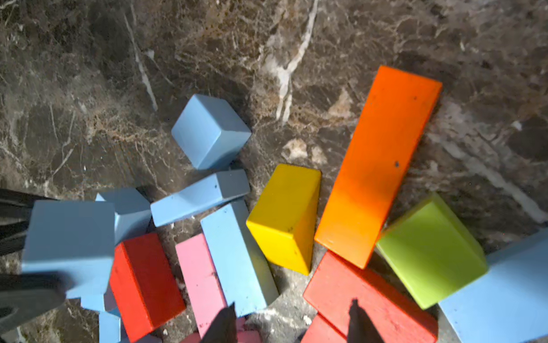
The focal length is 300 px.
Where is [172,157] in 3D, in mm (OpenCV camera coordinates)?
(-76, -10, 232)

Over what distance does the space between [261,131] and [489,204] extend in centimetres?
12.6

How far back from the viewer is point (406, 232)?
0.403ft

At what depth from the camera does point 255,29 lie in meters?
0.18

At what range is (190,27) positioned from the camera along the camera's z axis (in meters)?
0.21

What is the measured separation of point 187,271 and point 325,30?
167 millimetres

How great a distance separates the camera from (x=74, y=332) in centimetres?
32.0

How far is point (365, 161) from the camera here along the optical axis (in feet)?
0.47

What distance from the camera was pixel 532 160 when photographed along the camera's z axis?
0.12m

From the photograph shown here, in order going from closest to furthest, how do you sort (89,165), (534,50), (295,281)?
1. (534,50)
2. (295,281)
3. (89,165)

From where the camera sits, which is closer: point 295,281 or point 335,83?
point 335,83

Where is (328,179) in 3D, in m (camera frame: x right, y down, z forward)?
(0.031, 0.004, 0.169)

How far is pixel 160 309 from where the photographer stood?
0.715ft

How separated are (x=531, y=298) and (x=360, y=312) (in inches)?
3.18

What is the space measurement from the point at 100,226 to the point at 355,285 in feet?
0.40

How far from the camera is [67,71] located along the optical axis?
0.979 ft

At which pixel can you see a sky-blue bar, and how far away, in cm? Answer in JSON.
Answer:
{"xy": [239, 259], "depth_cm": 18.6}

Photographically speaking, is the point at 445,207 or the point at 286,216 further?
the point at 286,216

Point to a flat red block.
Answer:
(373, 309)
